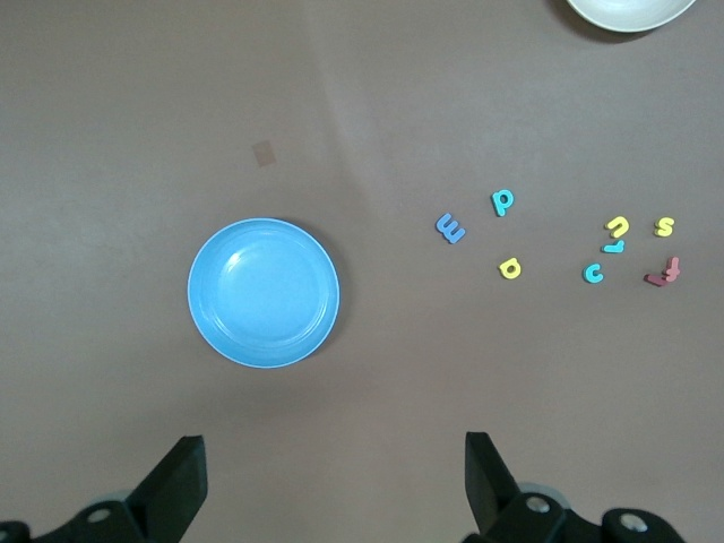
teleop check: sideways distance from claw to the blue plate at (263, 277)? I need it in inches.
Looks like 5.0 inches left.
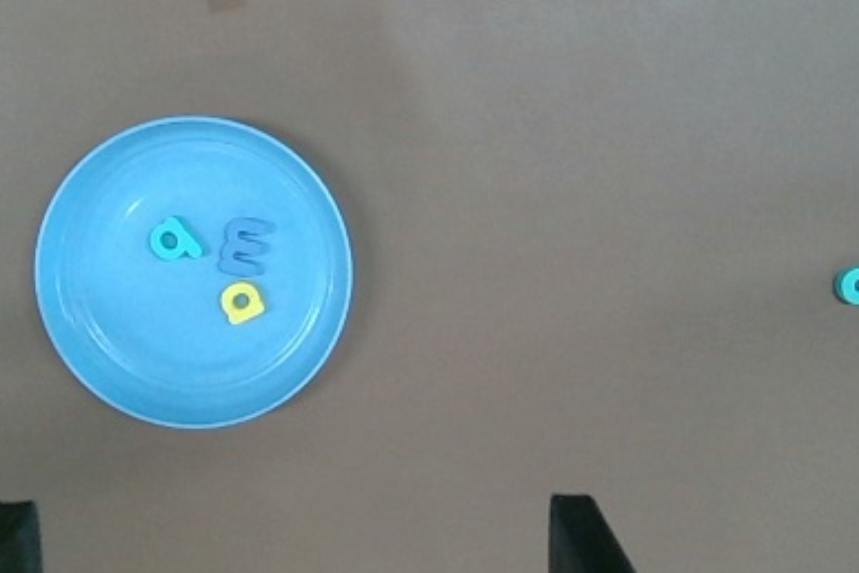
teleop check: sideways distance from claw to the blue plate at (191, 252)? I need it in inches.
Looks like 3.7 inches left.
